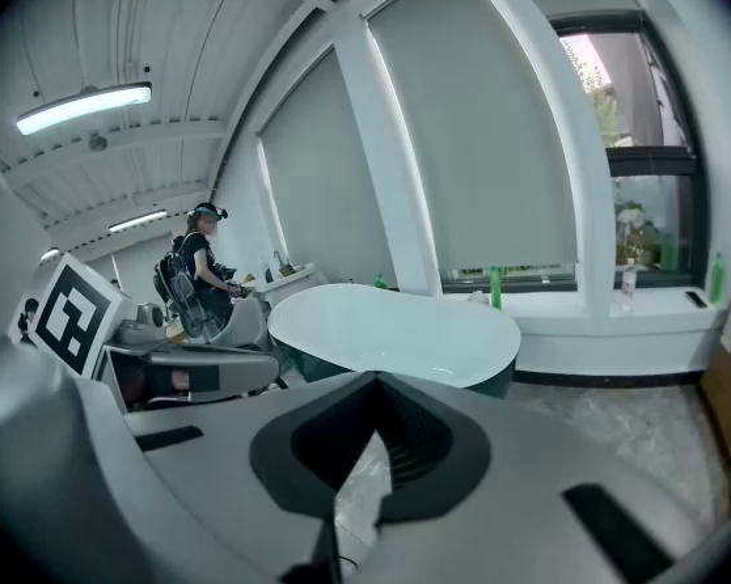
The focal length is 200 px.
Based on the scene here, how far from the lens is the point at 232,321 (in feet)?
3.544

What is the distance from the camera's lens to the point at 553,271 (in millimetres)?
891

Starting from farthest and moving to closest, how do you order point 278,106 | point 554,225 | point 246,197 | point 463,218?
point 246,197 > point 278,106 > point 463,218 > point 554,225

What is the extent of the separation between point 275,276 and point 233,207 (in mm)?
1964

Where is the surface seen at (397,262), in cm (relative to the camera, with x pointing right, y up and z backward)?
(18.9, 17.4, -114.4)

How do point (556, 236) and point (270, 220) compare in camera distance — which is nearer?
point (556, 236)

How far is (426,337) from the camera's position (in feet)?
3.545

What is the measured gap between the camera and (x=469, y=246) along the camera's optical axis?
0.987m

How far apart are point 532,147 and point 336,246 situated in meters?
1.482

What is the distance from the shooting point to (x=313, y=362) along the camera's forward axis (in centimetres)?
77.7

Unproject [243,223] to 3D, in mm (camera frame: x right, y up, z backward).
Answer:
(-1730, 943, -2453)

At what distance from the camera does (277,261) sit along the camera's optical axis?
1.914m

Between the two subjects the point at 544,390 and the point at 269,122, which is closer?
the point at 544,390

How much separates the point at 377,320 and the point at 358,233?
65.2 centimetres

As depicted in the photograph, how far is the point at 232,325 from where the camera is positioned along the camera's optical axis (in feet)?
3.534

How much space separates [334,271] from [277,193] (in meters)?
1.154

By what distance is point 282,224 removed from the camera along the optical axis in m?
2.087

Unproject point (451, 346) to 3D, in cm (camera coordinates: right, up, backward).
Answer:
(44.7, -29.0, -97.2)

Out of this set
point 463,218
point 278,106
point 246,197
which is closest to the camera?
point 463,218

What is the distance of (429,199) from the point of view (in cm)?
102.5

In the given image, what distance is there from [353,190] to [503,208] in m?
0.987

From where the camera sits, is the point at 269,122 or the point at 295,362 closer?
the point at 295,362

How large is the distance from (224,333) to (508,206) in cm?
172.0
